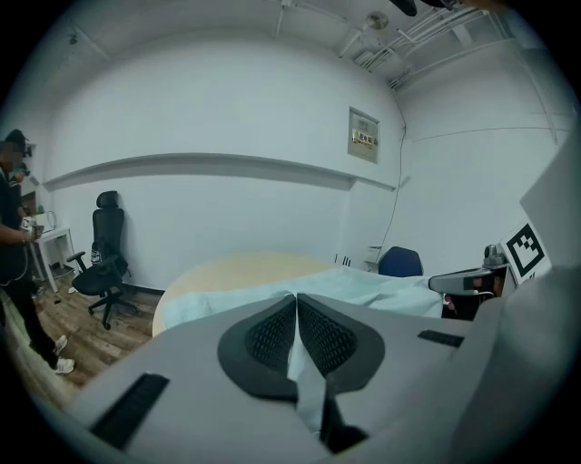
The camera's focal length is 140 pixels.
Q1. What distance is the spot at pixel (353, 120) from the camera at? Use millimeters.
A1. 1106

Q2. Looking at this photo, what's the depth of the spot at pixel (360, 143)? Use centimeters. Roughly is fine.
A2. 119

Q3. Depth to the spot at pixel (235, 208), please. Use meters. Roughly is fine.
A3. 1.16

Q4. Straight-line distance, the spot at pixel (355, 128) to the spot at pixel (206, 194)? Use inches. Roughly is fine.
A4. 62

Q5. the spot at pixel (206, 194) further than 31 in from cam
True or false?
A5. true

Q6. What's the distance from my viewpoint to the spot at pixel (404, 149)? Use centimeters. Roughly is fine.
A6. 126

